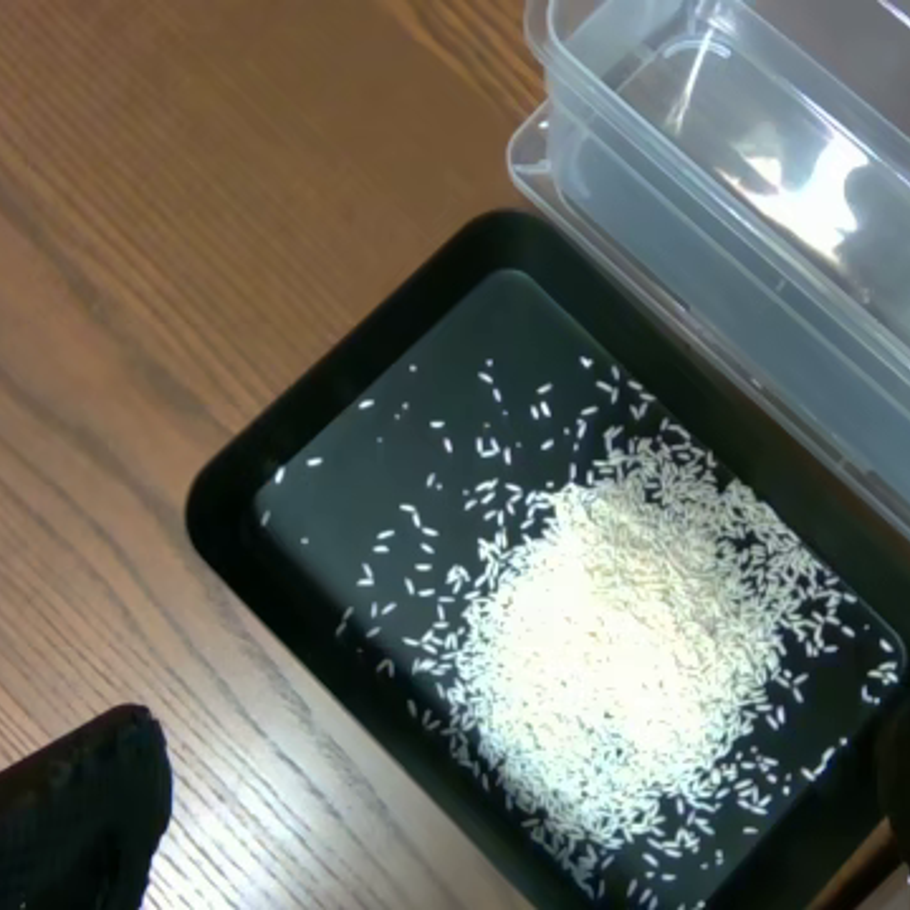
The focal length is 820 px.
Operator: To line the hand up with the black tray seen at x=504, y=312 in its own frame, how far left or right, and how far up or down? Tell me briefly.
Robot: Shift 0.7cm left and 2.9cm down.
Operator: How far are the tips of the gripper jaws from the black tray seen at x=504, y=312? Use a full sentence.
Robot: Right now, the black tray seen at x=504, y=312 is 28.0cm from the gripper tips.
